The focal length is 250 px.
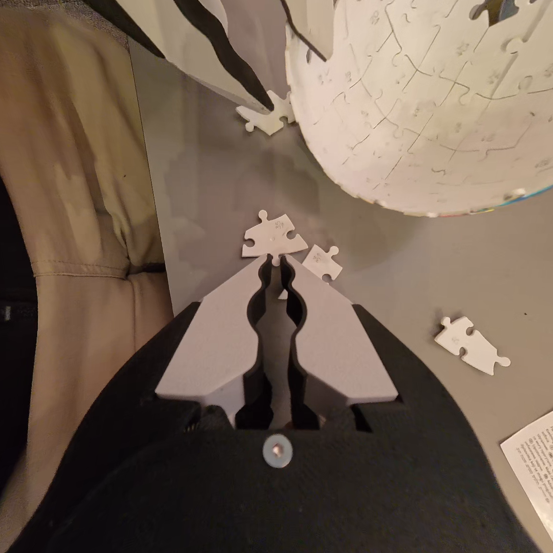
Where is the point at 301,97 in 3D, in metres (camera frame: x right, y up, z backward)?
(0.012, 0.087, -0.121)

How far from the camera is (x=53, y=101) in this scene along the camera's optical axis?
0.548 feet

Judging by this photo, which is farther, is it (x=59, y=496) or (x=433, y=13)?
(x=433, y=13)

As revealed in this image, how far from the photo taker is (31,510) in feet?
0.423

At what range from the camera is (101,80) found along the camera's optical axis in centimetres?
18.4

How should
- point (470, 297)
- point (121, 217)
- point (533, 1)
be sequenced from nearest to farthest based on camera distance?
1. point (533, 1)
2. point (470, 297)
3. point (121, 217)

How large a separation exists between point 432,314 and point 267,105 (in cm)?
16.0

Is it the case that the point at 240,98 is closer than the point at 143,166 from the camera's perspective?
Yes

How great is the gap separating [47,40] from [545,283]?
36.8 cm

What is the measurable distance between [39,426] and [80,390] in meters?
0.022

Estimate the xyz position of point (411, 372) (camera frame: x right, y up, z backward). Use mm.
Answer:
(38, -27, -69)

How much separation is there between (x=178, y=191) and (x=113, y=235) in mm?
81

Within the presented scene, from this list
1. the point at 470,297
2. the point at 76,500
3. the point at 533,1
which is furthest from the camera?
the point at 470,297

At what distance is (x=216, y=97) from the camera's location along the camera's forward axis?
16.6cm

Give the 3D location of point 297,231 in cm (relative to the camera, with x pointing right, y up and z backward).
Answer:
(1.4, 2.9, -15.8)

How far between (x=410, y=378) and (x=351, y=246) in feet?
0.339

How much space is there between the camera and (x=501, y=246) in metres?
0.163

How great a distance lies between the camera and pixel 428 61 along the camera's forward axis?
13.5 centimetres

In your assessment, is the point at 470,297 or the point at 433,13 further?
the point at 470,297

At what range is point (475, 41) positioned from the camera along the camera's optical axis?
0.124 metres

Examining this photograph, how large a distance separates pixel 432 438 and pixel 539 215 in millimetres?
195

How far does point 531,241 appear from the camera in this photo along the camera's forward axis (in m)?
0.164

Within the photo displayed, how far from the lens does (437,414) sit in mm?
60
